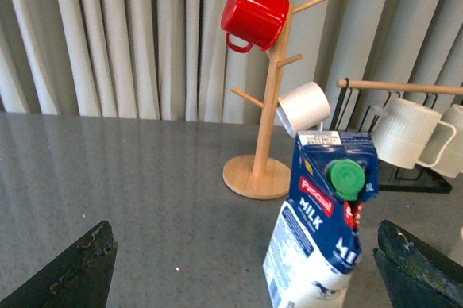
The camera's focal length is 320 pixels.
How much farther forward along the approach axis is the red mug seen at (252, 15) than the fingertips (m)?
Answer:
0.351 m
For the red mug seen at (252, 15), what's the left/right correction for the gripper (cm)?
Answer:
4.4 cm to the right
